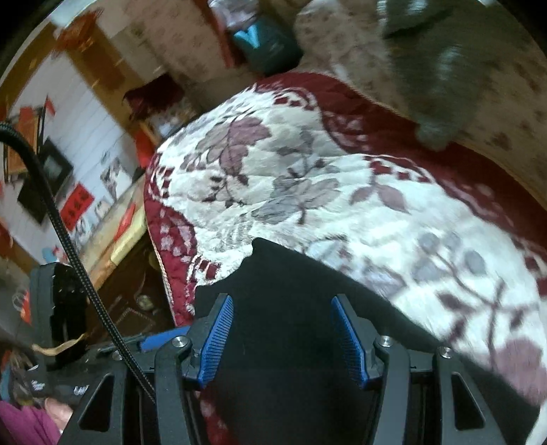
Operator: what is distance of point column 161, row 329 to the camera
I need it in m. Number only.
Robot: 0.717
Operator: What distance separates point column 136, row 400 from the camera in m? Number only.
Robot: 0.043
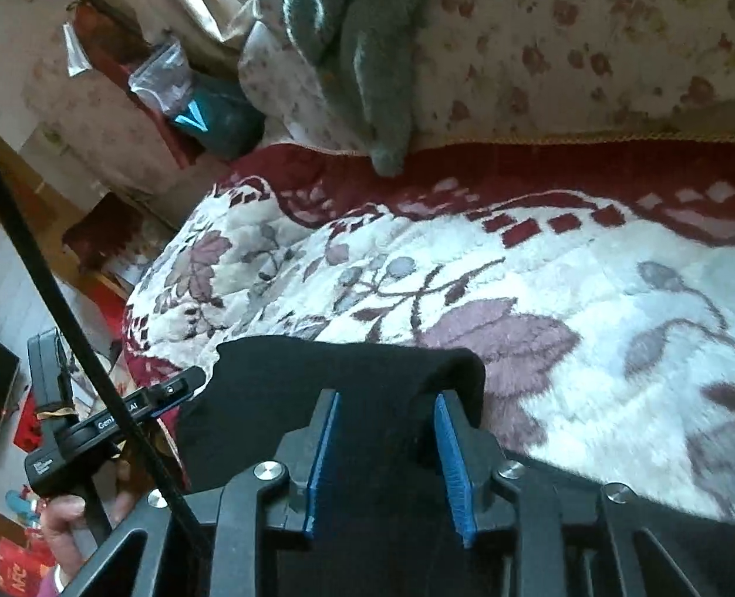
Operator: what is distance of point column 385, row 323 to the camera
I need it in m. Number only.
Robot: 0.257
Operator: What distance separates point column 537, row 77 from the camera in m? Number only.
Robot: 0.269
